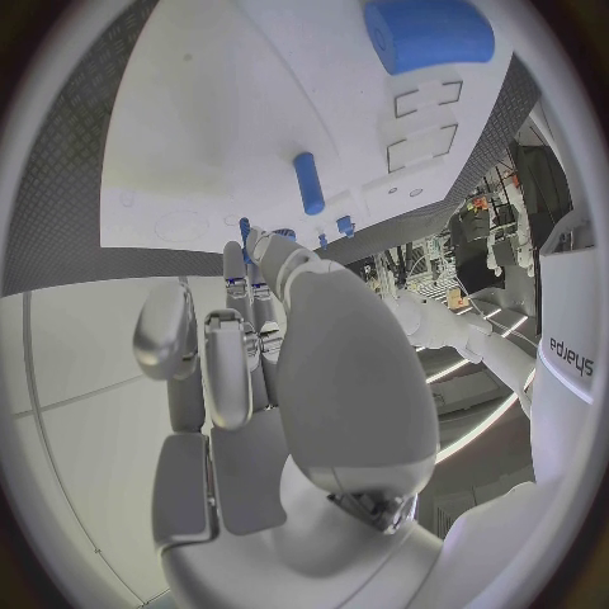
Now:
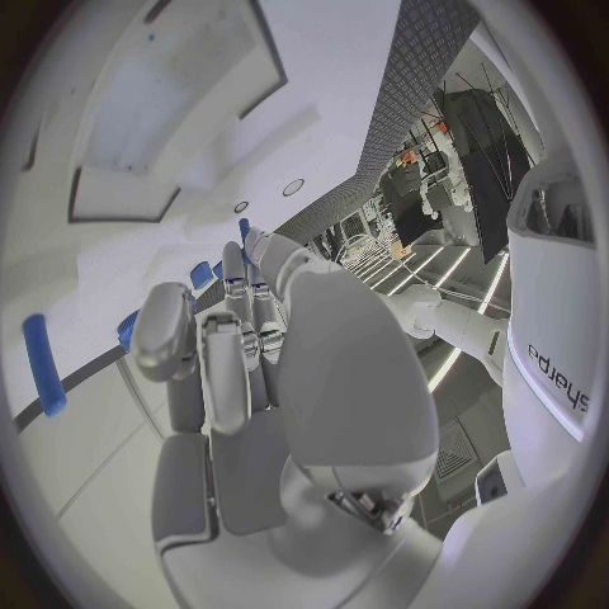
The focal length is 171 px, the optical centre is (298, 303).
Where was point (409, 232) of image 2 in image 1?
[469, 283]
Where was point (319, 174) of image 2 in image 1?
[425, 191]
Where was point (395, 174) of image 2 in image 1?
[465, 217]
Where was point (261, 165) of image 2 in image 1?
[411, 174]
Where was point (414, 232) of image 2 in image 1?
[474, 285]
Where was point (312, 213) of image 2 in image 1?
[404, 222]
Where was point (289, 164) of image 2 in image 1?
[419, 179]
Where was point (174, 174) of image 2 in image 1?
[405, 160]
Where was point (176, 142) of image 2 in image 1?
[413, 152]
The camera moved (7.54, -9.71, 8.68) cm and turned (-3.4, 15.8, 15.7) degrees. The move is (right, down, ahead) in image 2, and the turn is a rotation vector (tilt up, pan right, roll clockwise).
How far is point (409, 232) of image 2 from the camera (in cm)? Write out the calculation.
In image 1: (469, 283)
Lens distortion: too large to triangulate
Depth by eye: about 237.4 cm
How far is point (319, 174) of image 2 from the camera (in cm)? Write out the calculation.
In image 1: (425, 191)
Lens distortion: too large to triangulate
Depth by eye: about 15.8 cm
